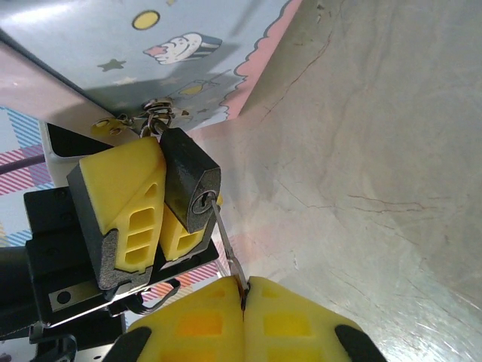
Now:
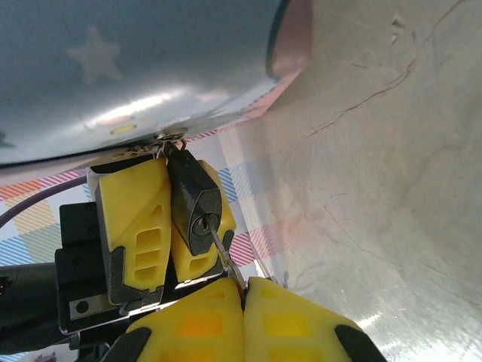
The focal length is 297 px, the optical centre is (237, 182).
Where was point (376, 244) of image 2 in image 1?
[317, 196]
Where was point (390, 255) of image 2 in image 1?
[327, 200]
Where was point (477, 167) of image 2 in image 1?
[371, 99]
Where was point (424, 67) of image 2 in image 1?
[337, 35]
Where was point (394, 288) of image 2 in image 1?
[331, 230]
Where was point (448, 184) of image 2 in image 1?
[357, 120]
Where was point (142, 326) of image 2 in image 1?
on the gripper
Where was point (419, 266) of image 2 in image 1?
[346, 199]
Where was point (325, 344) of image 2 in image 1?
on the gripper
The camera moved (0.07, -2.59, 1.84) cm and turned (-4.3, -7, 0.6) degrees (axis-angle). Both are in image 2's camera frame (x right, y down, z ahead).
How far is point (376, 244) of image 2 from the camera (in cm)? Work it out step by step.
Match in image 1: (317, 196)
Lens distortion: small
Corrected for the turn = (317, 196) rotated by (4.3, 7, -0.6) degrees = (357, 173)
Shift in y = 173 - 244 = -71 px
Pixels from centre = 173 - 182 = -9 px
Depth = (focal length · move down - pixels from centre · move ahead) / shift = (297 · (-2.59) - (-9) · 1.84) / (-71) = (-769.23 - (-16.56)) / (-71) = -752.67 / (-71) = 10.6 cm
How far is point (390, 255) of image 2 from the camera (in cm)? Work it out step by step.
Match in image 1: (327, 200)
Lens distortion: small
Corrected for the turn = (327, 200) rotated by (4.3, 7, -0.6) degrees = (368, 177)
Shift in y = 177 - 255 = -78 px
Pixels from centre = 177 - 182 = -5 px
Depth = (focal length · move down - pixels from centre · move ahead) / shift = (297 · (-2.59) - (-5) · 1.84) / (-78) = (-769.23 - (-9.2)) / (-78) = -760.03 / (-78) = 9.7 cm
